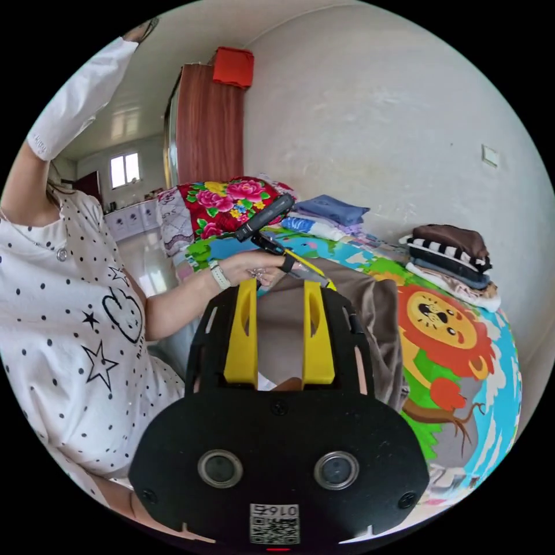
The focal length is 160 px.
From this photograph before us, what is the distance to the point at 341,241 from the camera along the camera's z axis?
2.566 ft

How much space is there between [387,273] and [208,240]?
30.55 inches

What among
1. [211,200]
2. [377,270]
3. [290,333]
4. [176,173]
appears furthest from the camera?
[176,173]

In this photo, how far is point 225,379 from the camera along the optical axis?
60 mm

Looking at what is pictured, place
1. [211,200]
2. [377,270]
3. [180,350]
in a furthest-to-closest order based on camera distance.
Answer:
1. [211,200]
2. [377,270]
3. [180,350]

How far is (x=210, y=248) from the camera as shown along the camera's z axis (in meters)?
0.651

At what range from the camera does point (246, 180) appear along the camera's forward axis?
1.029m

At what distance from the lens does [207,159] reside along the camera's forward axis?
3.623 feet

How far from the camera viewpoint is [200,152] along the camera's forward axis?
40.58 inches

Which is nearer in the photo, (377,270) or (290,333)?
(290,333)

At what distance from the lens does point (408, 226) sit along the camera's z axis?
27.49 inches

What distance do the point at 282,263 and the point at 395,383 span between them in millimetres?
286

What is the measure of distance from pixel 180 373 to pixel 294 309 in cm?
35.9

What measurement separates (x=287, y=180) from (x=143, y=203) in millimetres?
3691

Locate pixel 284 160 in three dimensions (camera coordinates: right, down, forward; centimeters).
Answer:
(3.6, -95.2, 107.8)

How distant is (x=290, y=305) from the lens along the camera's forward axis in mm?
356

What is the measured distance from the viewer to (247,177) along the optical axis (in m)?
1.063

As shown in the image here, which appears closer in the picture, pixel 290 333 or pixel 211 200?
pixel 290 333

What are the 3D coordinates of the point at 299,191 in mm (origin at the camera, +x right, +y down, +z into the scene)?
(148, -681, 1114)

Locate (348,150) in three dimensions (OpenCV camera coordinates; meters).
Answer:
(0.412, -0.783, 0.739)

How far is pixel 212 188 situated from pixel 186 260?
596mm

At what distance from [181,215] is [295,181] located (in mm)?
853
